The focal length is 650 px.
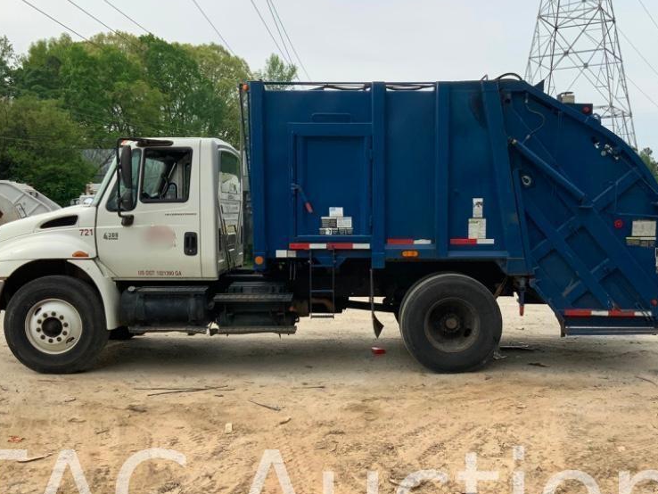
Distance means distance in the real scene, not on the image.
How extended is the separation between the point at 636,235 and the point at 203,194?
188 inches

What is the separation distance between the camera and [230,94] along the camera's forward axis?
5646cm

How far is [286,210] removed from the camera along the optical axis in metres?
7.17

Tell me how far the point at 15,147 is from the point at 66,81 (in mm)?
19544

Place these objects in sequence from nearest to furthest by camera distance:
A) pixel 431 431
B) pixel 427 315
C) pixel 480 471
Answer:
pixel 480 471, pixel 431 431, pixel 427 315

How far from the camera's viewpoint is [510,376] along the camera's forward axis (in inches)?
272

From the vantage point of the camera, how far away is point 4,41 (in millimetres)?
46473

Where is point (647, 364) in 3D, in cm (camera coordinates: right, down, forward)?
(376, 138, 743)

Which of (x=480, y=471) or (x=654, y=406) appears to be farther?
(x=654, y=406)

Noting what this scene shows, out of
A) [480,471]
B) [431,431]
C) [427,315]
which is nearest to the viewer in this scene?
[480,471]

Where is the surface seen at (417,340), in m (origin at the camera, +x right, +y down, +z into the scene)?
(0.96, 1.01, 6.97)

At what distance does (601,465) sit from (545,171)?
11.8 feet

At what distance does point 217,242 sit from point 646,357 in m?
5.39

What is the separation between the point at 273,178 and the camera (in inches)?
282

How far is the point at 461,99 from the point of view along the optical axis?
7.07 metres

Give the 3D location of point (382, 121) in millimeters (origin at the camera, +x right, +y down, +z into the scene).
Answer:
(589, -1357, 7048)

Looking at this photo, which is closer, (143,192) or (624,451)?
(624,451)

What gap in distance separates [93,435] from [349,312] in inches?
280

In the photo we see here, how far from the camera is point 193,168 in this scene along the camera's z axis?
7.17 m

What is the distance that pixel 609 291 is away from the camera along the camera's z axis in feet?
23.1

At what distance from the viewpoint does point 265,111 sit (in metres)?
7.12

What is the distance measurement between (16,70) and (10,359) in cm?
4392

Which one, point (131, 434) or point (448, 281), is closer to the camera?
point (131, 434)
